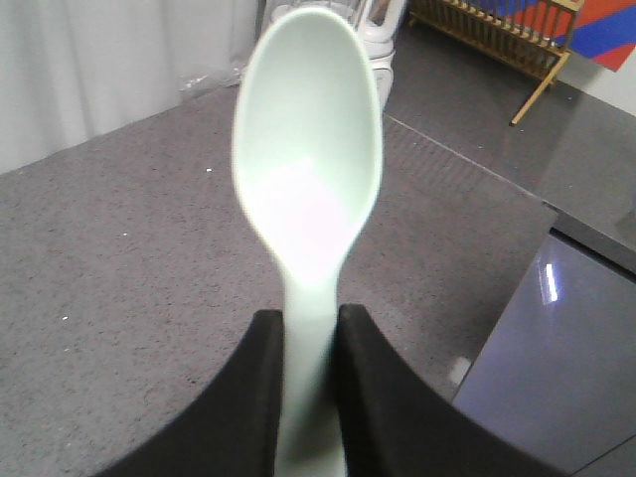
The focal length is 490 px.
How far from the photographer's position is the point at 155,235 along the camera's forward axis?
2.181 ft

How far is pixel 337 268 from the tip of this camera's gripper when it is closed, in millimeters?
20

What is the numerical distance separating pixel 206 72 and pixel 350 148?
0.856m

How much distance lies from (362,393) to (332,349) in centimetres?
3.3

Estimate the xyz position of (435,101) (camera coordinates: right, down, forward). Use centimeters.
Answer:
(28.9, -25.8, 109.7)

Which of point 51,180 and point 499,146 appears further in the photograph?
point 499,146

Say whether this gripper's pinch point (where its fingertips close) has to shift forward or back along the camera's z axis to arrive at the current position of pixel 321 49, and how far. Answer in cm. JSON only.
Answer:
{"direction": "forward", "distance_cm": 1.8}

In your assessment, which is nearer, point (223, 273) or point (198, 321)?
point (198, 321)

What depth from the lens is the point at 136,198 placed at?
2.323 feet

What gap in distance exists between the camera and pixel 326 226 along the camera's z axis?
0.447 feet

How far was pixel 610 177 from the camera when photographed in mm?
1014

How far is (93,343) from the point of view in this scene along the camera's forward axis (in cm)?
53.8

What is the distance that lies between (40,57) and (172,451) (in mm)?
721

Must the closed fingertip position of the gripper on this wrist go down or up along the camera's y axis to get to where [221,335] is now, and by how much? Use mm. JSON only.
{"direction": "down", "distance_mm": 106}

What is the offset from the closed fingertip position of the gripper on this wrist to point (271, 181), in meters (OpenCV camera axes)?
(-0.010, -0.040, 0.019)

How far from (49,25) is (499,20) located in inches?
39.05

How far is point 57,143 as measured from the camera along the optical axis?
2.440 feet

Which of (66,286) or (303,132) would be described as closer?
(303,132)

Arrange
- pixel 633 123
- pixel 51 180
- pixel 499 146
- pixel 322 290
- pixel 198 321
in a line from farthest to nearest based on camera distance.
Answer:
1. pixel 633 123
2. pixel 499 146
3. pixel 51 180
4. pixel 198 321
5. pixel 322 290

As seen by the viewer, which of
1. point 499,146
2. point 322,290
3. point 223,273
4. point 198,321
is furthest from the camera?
point 499,146

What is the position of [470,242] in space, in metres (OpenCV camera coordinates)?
(0.261, 0.040, 0.781)

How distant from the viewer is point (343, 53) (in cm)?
13.8

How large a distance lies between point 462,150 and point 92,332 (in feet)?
2.428

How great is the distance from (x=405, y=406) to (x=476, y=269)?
2.319 ft

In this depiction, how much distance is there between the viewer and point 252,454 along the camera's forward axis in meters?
0.063

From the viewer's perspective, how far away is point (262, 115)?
0.139 meters

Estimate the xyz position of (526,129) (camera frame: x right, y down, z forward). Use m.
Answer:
(0.483, -0.193, 1.085)
